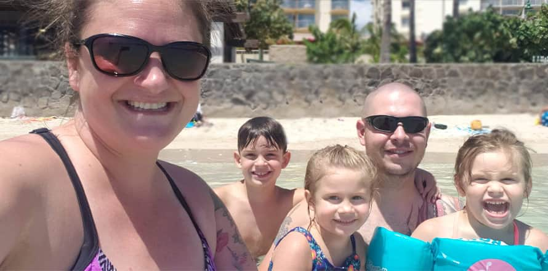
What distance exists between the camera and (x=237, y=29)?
3.14 m

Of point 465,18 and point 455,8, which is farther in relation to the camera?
point 455,8

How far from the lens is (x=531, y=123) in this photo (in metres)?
11.1

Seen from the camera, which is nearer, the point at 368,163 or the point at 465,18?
the point at 368,163

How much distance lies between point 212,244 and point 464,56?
27079 millimetres

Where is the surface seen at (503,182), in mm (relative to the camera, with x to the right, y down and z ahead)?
(949, 195, 2318)

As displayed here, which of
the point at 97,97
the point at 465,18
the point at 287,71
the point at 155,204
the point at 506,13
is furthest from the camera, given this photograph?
the point at 465,18

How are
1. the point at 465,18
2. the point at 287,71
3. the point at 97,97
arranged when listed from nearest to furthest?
1. the point at 97,97
2. the point at 287,71
3. the point at 465,18

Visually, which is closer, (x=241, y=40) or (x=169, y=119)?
(x=169, y=119)

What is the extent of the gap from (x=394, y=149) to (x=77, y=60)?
1809 millimetres

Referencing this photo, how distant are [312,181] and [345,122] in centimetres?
773

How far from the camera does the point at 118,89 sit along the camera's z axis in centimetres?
153

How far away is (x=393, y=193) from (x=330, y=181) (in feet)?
2.55

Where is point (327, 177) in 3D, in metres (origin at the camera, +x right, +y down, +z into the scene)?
(0.23, 0.18, 2.43)

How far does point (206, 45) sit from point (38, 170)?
66 centimetres

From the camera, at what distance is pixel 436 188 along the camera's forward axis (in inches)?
126

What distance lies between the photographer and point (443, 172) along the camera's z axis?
5.97m

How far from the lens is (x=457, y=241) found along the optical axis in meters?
2.35

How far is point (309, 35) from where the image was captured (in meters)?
45.7

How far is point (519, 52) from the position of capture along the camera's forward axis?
5164 mm

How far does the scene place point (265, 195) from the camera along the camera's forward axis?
3791 mm

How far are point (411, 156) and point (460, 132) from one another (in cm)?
644

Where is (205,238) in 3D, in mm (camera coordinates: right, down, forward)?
(-233, 348, 1900)
